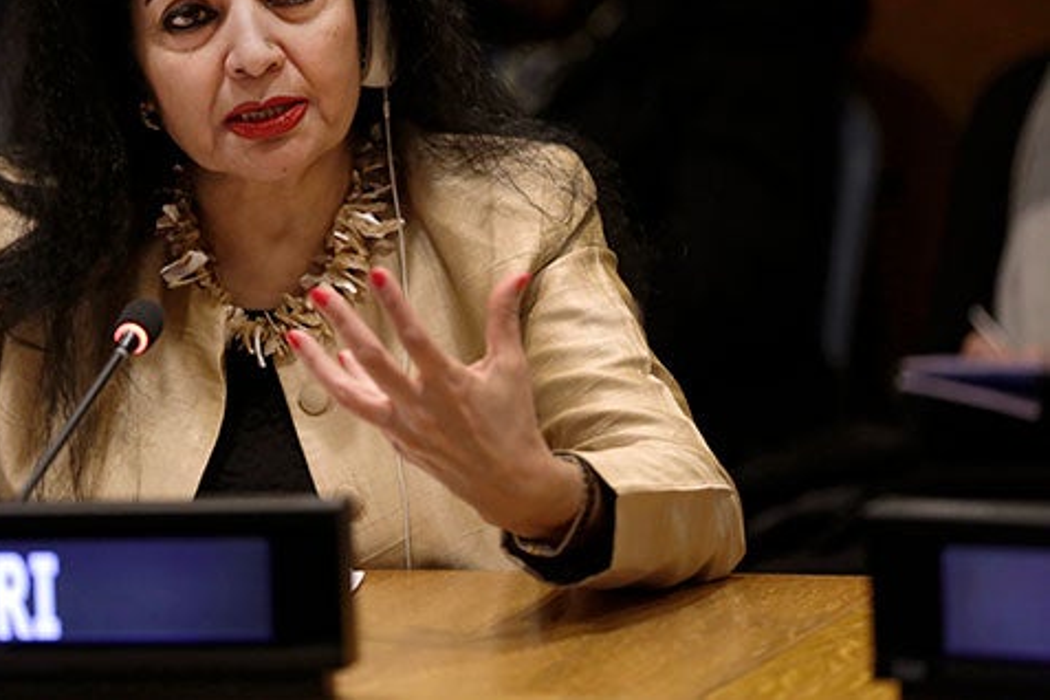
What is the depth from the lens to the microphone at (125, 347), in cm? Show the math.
Edge pixels: (147, 298), (30, 499)
True size across the line of sight ~ 20.9 cm
Apparent size = sqrt((147 - 30)**2 + (499 - 298)**2) = 233 px
Focal length ~ 5080 px
Depth = focal length * true size / apparent size = 5080 * 20.9 / 233 = 455.7 cm
